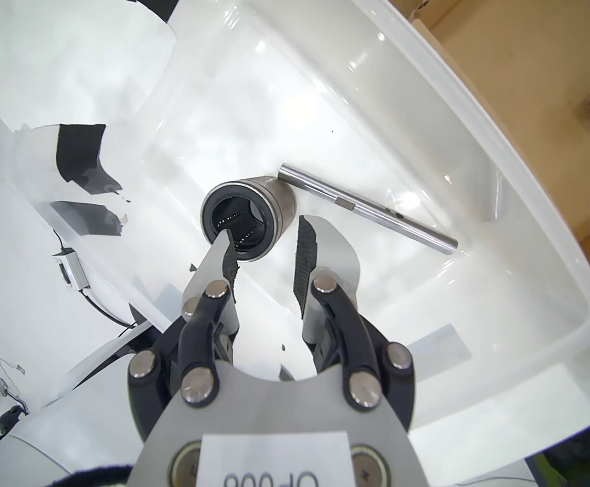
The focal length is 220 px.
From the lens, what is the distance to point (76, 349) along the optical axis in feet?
5.204

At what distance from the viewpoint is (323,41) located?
0.147 metres

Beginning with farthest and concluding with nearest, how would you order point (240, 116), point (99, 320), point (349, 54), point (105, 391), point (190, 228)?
point (99, 320) → point (105, 391) → point (190, 228) → point (240, 116) → point (349, 54)

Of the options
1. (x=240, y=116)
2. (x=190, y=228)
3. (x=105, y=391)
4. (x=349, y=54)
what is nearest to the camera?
(x=349, y=54)

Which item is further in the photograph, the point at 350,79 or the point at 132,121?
the point at 132,121

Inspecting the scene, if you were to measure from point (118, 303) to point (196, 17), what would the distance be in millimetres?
1656

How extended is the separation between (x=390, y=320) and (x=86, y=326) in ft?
6.707

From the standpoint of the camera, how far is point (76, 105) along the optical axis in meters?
0.208

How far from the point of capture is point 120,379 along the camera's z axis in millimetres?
365

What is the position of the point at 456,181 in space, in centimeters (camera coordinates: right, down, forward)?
(12.8, -4.2, 15.9)

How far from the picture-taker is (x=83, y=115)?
21.0 centimetres

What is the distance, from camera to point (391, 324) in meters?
0.217

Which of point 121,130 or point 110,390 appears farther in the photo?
point 110,390

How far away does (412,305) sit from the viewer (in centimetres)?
20.5

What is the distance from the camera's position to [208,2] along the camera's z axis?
6.09 inches

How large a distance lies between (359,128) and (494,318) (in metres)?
0.216

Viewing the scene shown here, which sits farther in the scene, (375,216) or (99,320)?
(99,320)

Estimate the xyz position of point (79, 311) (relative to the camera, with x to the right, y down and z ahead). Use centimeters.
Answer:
(-143.0, 50.4, 143.9)

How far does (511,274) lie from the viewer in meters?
0.174

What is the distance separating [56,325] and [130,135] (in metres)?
2.279

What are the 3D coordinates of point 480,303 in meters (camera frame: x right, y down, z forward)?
(0.177, 0.060, 0.191)

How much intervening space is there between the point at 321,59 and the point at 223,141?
0.100 metres

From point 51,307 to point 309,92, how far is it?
2324 mm
